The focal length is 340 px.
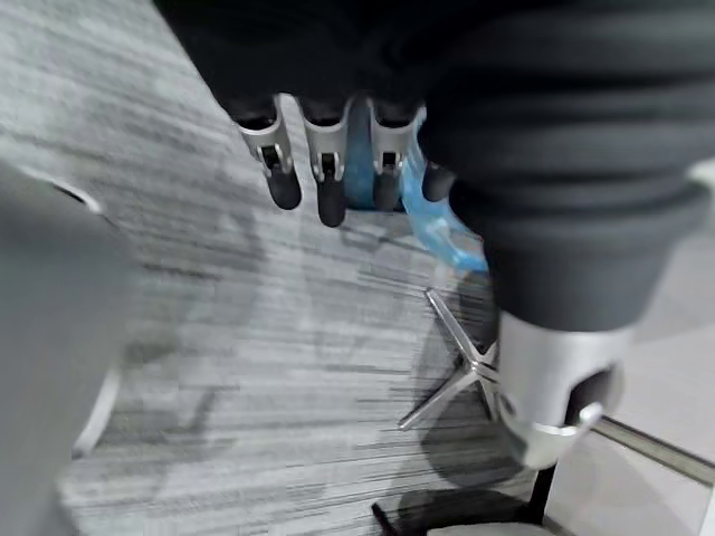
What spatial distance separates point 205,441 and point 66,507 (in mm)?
196

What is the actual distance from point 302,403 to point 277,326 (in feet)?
0.561

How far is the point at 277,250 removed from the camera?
23.35 inches

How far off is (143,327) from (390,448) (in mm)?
587

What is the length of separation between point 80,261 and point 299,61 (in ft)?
0.531

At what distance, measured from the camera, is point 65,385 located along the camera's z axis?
0.516 feet

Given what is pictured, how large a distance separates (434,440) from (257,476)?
443 mm

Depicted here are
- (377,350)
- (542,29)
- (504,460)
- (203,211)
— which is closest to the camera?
(542,29)

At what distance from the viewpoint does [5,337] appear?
12.4 cm

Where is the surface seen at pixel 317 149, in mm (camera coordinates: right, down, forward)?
(-20, -50, 132)

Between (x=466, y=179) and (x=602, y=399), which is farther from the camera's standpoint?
(x=602, y=399)

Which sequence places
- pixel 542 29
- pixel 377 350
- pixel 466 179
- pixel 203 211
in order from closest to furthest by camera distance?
pixel 542 29, pixel 466 179, pixel 203 211, pixel 377 350

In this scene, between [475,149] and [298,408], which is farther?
[298,408]

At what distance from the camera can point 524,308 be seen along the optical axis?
0.288ft

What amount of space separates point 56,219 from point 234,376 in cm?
48.3

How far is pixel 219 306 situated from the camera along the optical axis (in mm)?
554

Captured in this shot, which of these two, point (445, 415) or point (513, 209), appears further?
point (445, 415)

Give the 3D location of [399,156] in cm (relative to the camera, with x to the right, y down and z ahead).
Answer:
(1.3, -4.9, 13.8)

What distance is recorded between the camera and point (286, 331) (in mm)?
624

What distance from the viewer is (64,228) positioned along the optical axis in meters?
0.157

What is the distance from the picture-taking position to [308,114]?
4.43 inches

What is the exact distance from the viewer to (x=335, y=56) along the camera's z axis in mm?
63

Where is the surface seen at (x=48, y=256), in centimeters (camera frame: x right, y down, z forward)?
(-13.6, -0.9, 14.4)
